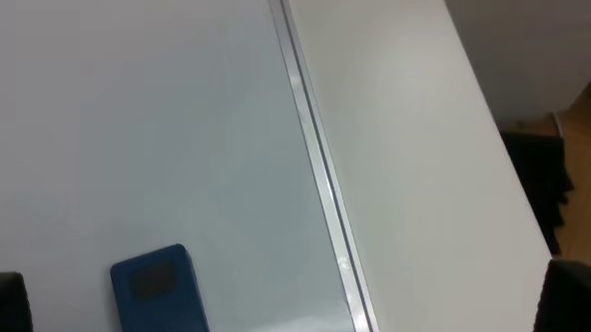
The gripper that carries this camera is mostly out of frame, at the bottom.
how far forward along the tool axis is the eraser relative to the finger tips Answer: 23.9 centimeters
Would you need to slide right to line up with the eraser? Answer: No
